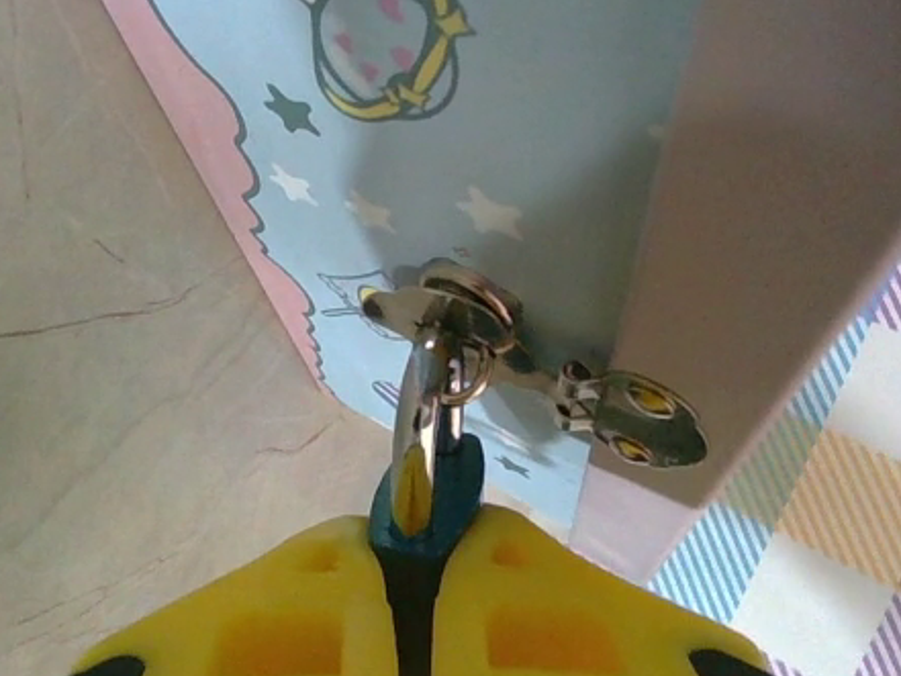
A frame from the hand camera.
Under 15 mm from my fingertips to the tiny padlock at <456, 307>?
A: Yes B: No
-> B
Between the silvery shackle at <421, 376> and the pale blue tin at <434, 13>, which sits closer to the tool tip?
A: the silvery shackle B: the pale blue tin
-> A
